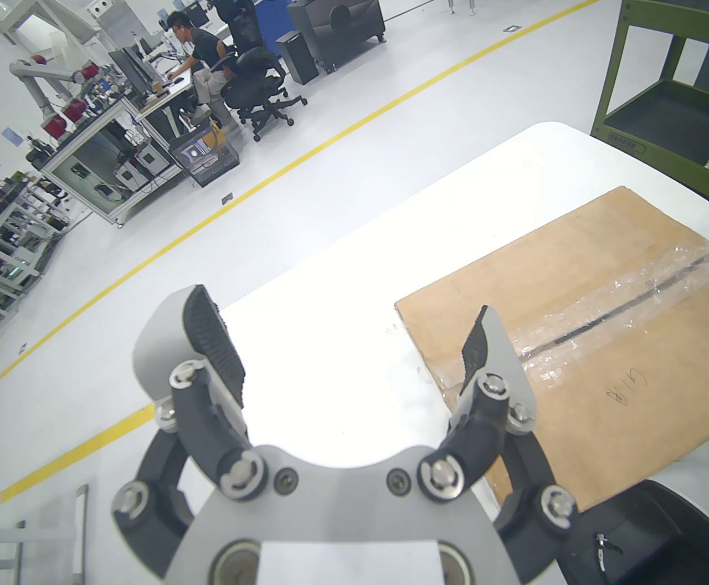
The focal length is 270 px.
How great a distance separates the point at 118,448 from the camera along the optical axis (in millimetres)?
1370

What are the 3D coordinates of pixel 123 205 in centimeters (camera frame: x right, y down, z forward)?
(-241.6, -97.5, 276.7)

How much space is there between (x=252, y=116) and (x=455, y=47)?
199.9 centimetres

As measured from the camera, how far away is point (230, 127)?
9.794 feet

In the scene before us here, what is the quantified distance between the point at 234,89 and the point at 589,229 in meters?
3.117

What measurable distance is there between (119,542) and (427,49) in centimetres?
418.6

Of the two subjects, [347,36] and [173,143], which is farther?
[347,36]

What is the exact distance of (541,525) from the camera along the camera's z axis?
0.189 ft

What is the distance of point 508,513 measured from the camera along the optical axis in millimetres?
67

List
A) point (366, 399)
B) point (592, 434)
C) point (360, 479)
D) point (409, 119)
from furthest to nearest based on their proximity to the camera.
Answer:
1. point (409, 119)
2. point (366, 399)
3. point (592, 434)
4. point (360, 479)

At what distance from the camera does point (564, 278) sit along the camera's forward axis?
26.3cm

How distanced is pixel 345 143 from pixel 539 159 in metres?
1.786

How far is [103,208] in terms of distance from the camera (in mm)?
2754

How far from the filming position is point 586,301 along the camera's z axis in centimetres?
24.4

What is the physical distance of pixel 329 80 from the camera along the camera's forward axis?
9.291ft

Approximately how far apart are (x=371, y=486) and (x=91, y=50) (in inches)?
257.32

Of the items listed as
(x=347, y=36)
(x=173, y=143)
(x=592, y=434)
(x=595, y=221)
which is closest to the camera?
(x=592, y=434)

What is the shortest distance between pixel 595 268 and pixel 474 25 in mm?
3478

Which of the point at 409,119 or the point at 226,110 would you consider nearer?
the point at 409,119

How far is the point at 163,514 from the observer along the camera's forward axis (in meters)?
0.062

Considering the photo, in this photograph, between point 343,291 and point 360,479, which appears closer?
point 360,479

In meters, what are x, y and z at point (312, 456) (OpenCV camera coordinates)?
(-0.054, 0.267, 0.430)

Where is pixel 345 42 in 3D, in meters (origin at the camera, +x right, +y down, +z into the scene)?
(0.011, -2.768, 2.766)
